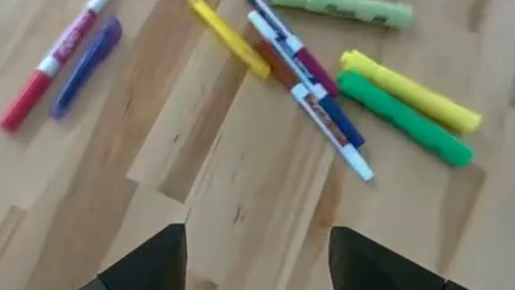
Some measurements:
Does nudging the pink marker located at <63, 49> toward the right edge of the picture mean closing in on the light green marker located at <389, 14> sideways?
yes
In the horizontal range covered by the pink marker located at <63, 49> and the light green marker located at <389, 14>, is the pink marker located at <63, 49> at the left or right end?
left
